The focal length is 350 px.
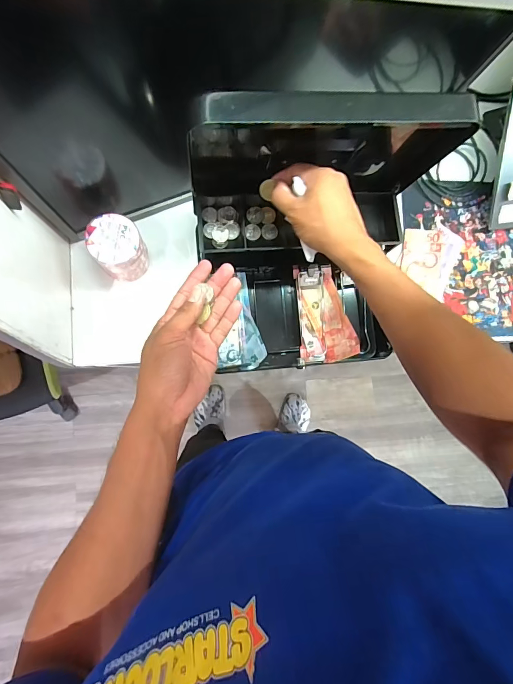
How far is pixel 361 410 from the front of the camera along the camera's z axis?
4.812 ft

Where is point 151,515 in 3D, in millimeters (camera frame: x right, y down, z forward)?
(-100, 166, 338)

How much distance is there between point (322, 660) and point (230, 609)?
0.159ft

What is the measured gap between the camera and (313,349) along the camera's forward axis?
0.614 m

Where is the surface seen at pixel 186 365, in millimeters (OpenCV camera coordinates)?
(-71, 24, 357)

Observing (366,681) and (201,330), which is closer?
(366,681)

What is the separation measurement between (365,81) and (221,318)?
574mm

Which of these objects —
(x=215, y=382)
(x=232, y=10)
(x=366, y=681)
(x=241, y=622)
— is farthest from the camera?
(x=215, y=382)

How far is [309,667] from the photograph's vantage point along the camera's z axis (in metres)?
0.143

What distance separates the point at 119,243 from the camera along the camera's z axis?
0.493 meters

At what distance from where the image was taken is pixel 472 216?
2.222 feet

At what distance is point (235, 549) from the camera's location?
0.215 m

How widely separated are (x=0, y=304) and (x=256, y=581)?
14.48 inches

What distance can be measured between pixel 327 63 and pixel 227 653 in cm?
81.4

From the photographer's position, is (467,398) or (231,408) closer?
(467,398)

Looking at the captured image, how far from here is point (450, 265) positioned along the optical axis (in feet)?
2.151

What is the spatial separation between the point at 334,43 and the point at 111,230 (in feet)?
1.795

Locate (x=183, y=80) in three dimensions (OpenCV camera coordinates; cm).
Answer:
(-11.1, -39.7, 53.9)

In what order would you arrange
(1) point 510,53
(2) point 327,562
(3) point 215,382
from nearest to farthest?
(2) point 327,562 < (1) point 510,53 < (3) point 215,382

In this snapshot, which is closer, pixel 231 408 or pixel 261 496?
pixel 261 496

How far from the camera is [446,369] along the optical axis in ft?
1.156

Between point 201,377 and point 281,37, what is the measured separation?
1.649ft

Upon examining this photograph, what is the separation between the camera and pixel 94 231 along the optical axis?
48.7 cm
